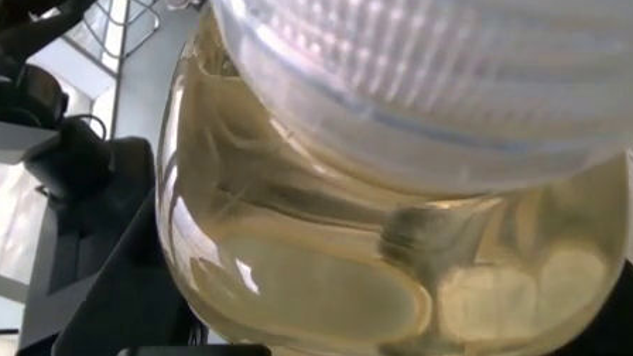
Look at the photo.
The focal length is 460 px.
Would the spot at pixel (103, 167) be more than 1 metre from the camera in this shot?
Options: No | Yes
No
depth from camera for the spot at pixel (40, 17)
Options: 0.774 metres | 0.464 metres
0.464 metres
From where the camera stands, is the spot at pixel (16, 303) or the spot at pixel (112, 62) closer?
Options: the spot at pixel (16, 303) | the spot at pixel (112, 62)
the spot at pixel (16, 303)
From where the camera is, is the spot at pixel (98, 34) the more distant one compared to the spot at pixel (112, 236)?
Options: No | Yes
Yes
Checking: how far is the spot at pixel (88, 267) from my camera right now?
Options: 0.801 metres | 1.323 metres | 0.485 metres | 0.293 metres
0.485 metres
